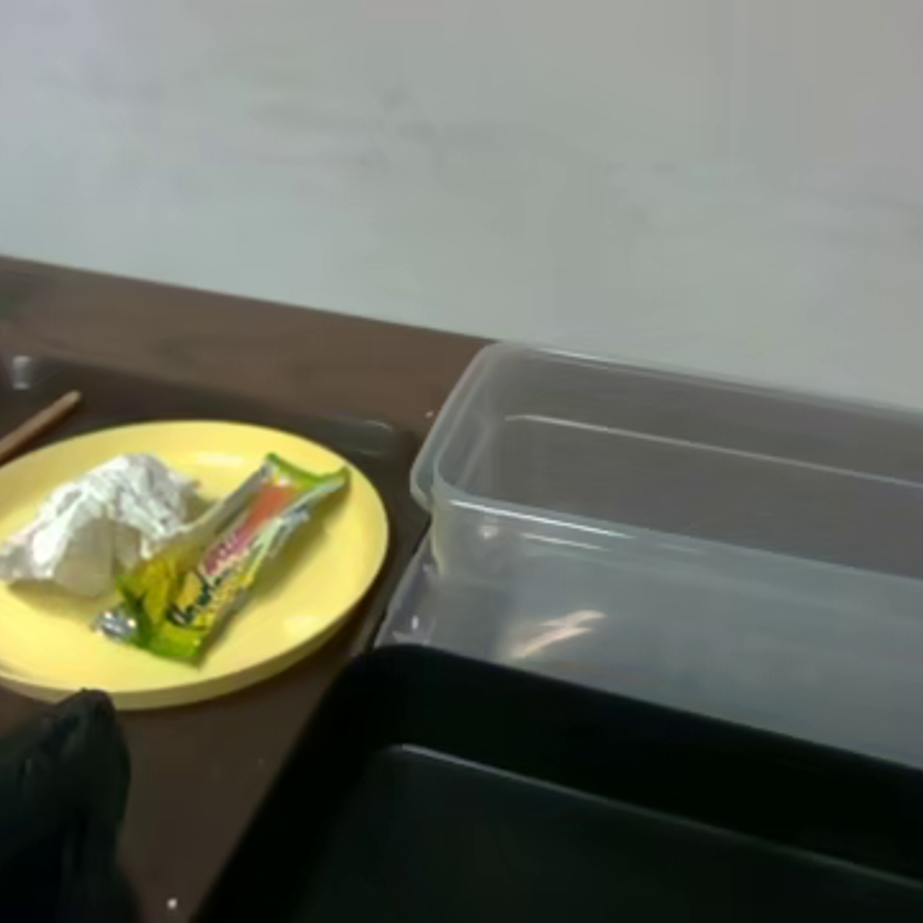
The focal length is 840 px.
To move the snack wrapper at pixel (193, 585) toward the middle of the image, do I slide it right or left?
right
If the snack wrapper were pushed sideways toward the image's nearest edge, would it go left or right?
left
